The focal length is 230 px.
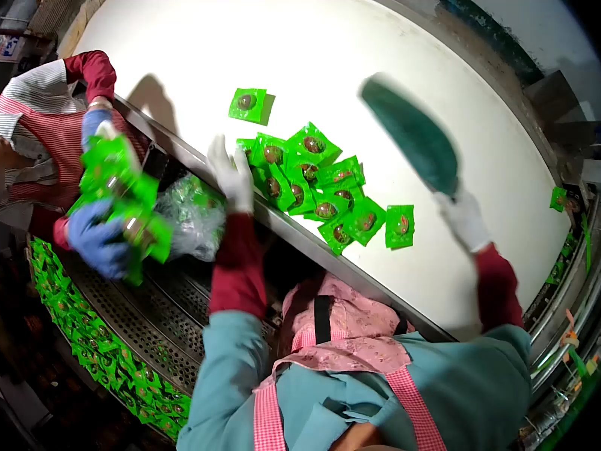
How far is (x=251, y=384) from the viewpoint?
263 mm

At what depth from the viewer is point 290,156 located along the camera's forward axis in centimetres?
49.6

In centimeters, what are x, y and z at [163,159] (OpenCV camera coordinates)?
(-45.2, -22.0, 64.5)

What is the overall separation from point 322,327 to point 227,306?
187mm

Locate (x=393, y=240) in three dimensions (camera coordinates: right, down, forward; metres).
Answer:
(0.207, 0.033, 0.487)

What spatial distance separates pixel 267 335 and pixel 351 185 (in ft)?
2.325

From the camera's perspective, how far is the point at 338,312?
1.479 feet

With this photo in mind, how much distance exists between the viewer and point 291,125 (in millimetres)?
495

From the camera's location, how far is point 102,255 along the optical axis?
235 mm

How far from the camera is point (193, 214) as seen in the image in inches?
29.93

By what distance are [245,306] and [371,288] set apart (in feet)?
0.991

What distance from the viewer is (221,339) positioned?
29.9 cm

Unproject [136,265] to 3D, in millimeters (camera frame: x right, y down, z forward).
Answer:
(-257, 65, 294)

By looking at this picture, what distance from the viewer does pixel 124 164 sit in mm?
209

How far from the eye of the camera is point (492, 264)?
0.315 metres

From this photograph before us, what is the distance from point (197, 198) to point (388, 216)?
596 millimetres
